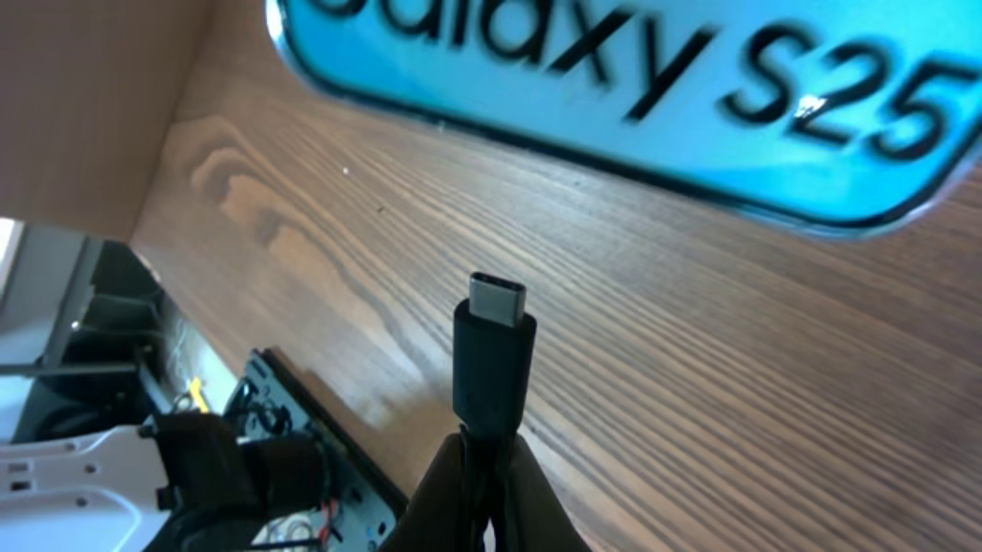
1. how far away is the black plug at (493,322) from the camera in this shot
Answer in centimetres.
approximately 8.3 centimetres
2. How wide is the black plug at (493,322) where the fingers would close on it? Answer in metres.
approximately 0.013 metres
